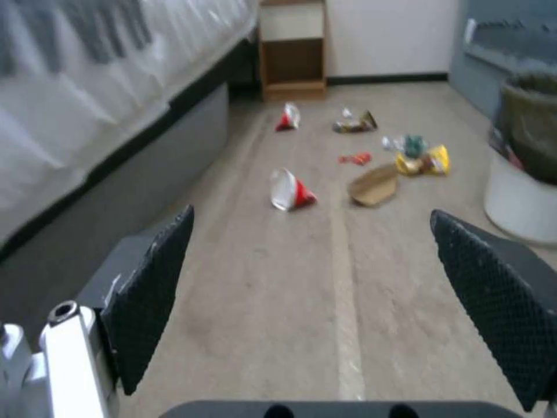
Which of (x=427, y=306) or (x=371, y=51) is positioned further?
(x=371, y=51)

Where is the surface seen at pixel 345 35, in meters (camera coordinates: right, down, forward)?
(0.431, -0.853, 1.818)

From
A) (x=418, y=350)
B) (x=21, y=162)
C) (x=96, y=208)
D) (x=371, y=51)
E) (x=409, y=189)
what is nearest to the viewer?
(x=21, y=162)

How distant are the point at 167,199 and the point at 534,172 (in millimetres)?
945

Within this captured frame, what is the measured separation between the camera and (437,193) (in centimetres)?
86.2

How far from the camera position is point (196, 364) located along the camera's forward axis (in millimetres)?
487

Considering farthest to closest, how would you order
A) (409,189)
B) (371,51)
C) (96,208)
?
(371,51) > (409,189) > (96,208)

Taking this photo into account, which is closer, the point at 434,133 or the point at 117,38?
the point at 117,38

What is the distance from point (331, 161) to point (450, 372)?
2.309ft

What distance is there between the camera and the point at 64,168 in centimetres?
45.7

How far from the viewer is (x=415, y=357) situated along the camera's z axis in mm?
479

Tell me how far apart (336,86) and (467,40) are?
0.746m

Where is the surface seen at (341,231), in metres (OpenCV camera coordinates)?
(0.166, 0.040, 0.749)

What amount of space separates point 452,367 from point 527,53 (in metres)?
1.040

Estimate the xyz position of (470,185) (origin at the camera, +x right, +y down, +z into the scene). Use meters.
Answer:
(0.600, -0.062, 0.882)

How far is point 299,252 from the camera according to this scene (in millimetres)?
698

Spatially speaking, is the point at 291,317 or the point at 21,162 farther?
the point at 291,317

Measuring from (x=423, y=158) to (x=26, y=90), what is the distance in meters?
1.015

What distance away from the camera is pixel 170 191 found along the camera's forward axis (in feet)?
2.959

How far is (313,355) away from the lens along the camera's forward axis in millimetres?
495

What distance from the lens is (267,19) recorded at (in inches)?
61.38

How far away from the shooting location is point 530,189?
2.065 feet

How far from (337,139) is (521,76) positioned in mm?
624
